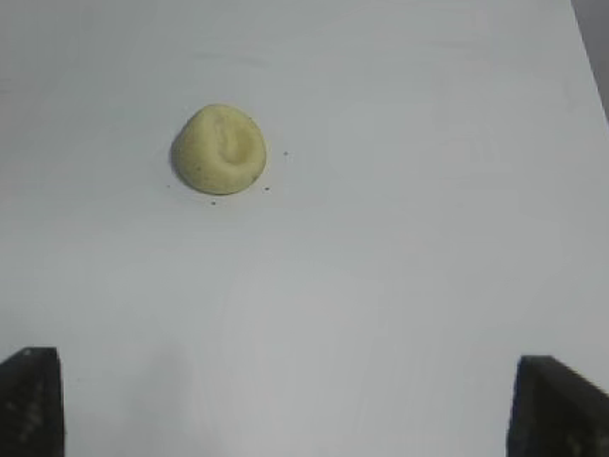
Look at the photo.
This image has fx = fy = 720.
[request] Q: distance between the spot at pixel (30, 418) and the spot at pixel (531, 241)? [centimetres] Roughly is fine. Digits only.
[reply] 43
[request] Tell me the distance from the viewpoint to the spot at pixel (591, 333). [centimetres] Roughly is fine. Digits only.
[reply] 44
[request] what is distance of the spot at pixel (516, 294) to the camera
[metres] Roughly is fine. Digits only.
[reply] 0.45
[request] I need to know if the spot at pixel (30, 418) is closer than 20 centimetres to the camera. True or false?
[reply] True.
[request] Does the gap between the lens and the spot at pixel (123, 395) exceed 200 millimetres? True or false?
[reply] True.
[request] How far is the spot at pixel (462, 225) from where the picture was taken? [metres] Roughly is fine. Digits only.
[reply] 0.49
